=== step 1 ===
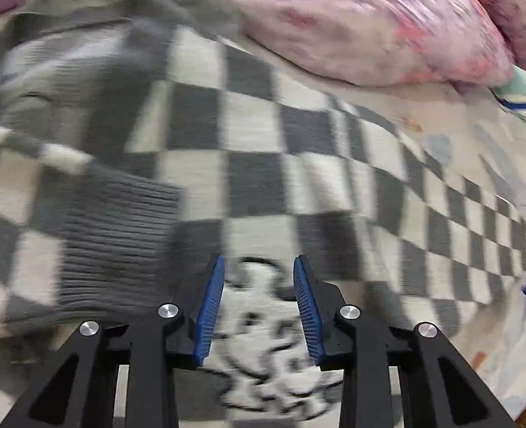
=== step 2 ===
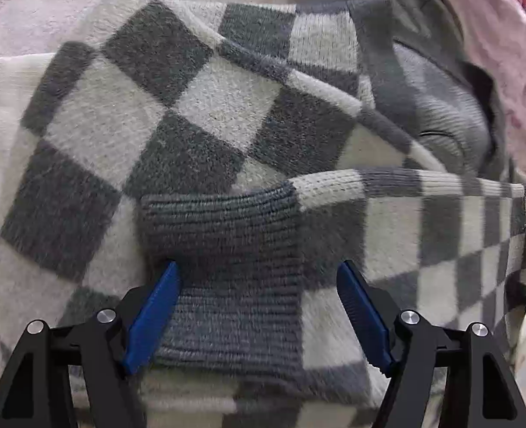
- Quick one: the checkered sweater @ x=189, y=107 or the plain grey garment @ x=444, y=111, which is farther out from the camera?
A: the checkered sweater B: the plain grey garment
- B: the plain grey garment
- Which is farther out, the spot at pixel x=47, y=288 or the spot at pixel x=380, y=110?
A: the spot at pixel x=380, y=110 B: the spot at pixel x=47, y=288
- A: the spot at pixel x=380, y=110
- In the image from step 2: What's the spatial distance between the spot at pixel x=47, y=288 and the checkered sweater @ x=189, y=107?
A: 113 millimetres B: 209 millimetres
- A: 113 millimetres
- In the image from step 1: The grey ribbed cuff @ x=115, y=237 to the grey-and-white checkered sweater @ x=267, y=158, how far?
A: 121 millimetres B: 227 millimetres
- A: 121 millimetres
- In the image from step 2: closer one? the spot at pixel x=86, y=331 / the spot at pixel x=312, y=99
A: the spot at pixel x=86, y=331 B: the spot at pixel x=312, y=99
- A: the spot at pixel x=86, y=331
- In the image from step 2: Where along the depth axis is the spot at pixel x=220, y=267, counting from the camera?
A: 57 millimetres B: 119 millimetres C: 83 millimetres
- B: 119 millimetres
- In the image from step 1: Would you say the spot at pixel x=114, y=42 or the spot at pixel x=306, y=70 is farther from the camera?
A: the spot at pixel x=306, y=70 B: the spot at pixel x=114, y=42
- A: the spot at pixel x=306, y=70
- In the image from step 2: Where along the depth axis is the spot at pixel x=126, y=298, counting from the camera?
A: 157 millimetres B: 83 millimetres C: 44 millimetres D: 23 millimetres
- B: 83 millimetres
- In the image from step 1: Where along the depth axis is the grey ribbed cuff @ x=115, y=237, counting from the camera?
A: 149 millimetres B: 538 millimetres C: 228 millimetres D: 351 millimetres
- A: 149 millimetres
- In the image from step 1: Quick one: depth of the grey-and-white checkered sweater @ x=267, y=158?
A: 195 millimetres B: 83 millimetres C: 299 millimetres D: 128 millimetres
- A: 195 millimetres
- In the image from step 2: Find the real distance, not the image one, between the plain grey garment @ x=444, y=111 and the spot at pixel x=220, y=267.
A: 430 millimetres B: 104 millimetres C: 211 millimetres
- C: 211 millimetres
